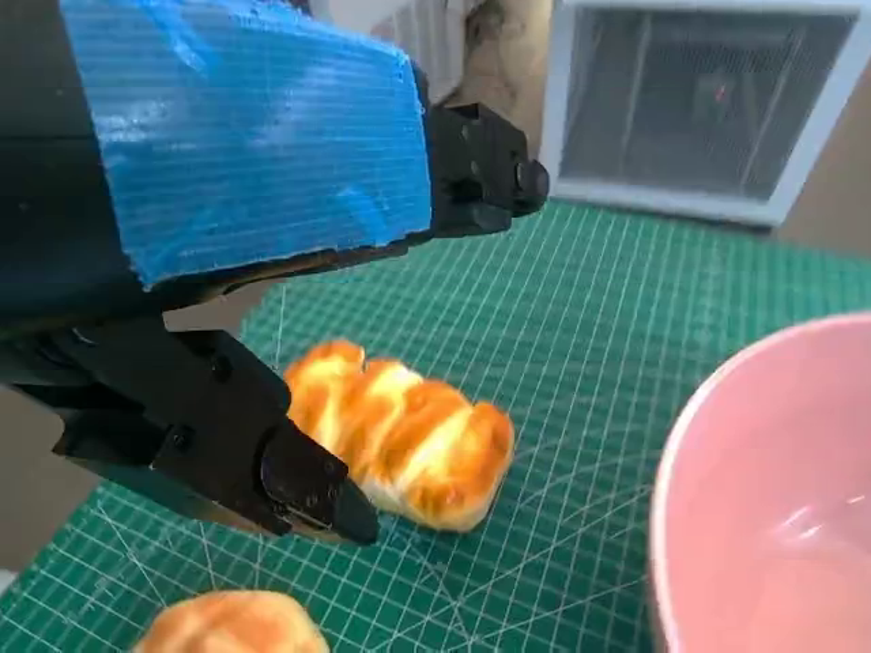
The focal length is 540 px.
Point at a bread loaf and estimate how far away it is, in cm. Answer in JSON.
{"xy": [215, 622], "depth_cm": 17.7}
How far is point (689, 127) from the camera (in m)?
1.17
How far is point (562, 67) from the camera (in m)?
1.14
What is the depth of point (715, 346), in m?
0.29
